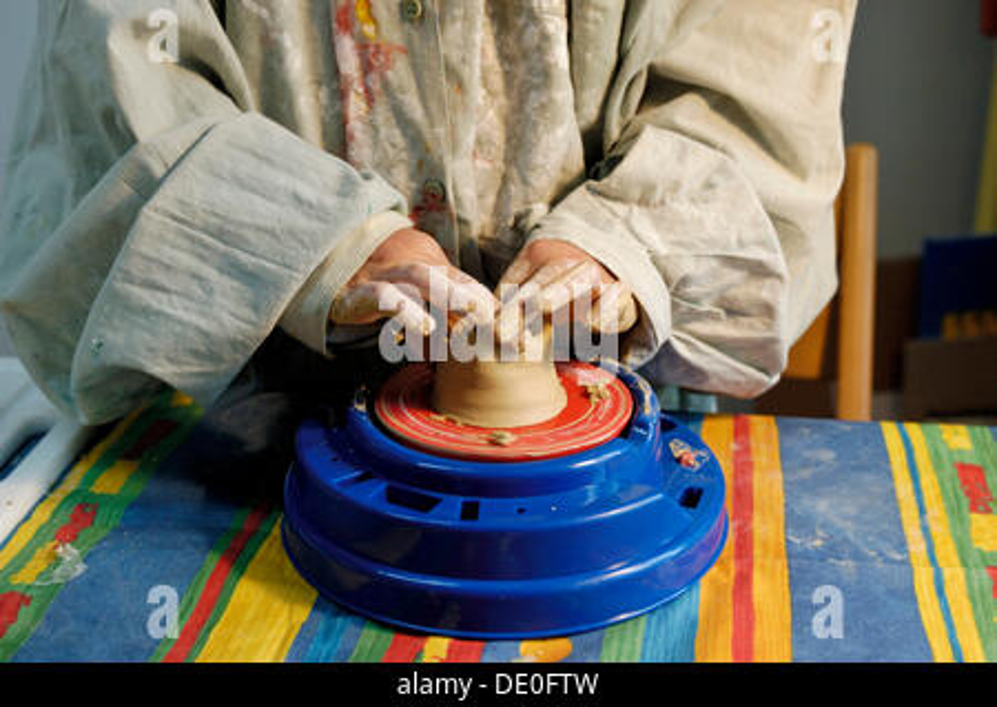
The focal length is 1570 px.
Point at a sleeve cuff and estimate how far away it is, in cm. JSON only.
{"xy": [617, 260], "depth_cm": 110.7}
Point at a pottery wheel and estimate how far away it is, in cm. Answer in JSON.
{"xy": [508, 444], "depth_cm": 103.0}
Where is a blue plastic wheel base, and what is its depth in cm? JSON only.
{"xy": [504, 526], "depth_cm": 97.1}
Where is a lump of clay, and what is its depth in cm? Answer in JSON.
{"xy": [497, 393], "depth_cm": 106.8}
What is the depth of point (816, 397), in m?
1.539
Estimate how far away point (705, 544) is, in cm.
103.9
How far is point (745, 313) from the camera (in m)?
1.191
